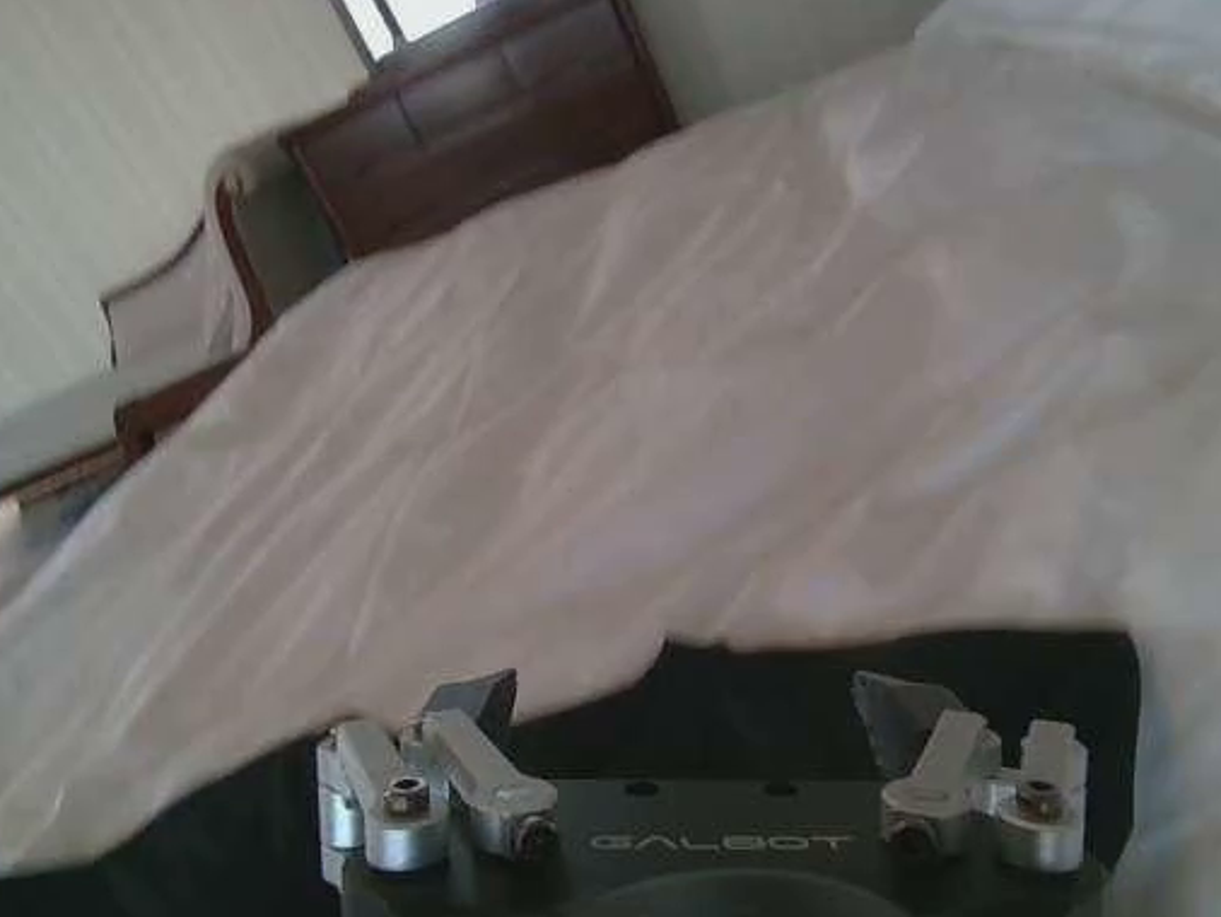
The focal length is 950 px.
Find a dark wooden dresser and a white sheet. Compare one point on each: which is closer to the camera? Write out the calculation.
Dark wooden dresser: at (539, 90), depth ~ 272.9 cm
White sheet: at (983, 329), depth ~ 54.5 cm
Depths: 54.5 < 272.9
Closer: white sheet
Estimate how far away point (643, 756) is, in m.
0.37
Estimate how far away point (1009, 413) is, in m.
0.47
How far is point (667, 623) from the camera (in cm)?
43.7
